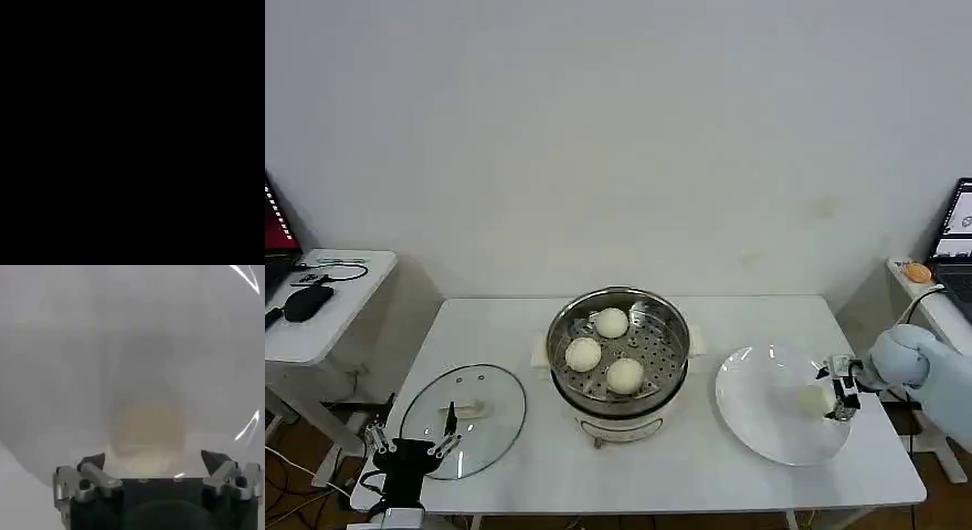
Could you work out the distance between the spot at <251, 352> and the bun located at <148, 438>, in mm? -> They're about 158mm apart.
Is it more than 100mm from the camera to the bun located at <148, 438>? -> Yep.
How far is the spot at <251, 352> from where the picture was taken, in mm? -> The depth is 271mm.
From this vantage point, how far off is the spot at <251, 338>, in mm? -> Roughly 269mm from the viewpoint.
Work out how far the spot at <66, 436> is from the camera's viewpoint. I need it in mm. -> It's about 234mm away.
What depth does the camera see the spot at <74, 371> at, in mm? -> Roughly 233mm from the viewpoint.
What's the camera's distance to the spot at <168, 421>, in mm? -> It's about 257mm away.
